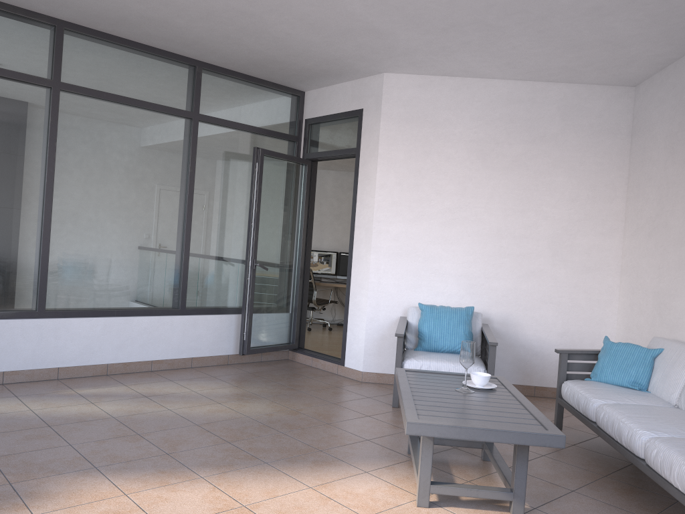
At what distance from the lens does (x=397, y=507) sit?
2874 millimetres

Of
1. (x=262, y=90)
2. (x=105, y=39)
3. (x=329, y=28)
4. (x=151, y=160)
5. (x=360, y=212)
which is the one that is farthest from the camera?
(x=262, y=90)

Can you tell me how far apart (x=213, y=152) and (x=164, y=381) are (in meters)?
2.19

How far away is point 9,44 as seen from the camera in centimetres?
453

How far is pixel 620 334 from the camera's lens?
5339 mm

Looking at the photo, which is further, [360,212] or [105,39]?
[360,212]

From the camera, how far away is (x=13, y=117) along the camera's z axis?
4582 millimetres

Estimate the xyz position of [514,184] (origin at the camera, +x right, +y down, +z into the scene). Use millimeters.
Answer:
(1585, -670, 5478)

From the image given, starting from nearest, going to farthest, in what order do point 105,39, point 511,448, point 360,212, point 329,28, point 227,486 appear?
point 227,486 → point 511,448 → point 329,28 → point 105,39 → point 360,212

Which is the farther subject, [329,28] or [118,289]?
[118,289]

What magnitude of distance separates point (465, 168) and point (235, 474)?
3512 mm

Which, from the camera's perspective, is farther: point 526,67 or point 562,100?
point 562,100

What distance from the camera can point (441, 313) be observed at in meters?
5.11

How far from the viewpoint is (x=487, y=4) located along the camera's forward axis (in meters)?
3.89

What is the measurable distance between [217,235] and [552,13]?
3527 millimetres

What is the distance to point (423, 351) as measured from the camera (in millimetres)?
5051

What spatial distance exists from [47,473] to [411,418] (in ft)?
6.06

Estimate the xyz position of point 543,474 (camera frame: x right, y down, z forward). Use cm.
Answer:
(117, 127, 347)

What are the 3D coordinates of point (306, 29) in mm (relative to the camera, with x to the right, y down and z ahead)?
(-275, -1753, 4565)

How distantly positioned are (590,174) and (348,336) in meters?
2.70

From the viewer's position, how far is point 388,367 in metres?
5.56

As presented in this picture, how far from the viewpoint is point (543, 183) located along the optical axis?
5464 millimetres

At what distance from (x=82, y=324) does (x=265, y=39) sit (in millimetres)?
2805
